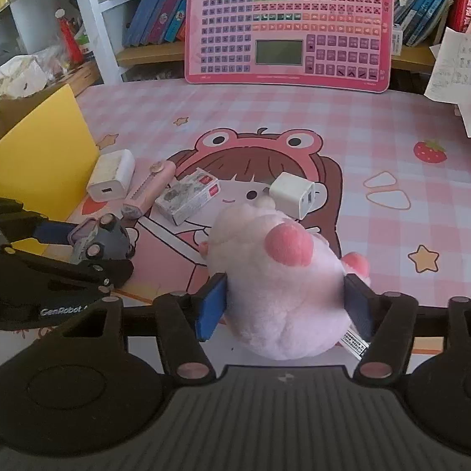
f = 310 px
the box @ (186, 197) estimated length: 6 cm
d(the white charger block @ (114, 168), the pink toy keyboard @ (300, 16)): 32 cm
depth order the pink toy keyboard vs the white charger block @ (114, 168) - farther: the pink toy keyboard
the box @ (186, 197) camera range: 26 cm
